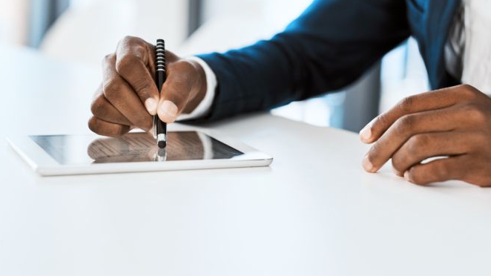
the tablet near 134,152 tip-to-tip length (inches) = 9.0
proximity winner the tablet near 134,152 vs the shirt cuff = tablet
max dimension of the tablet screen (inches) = 7.2
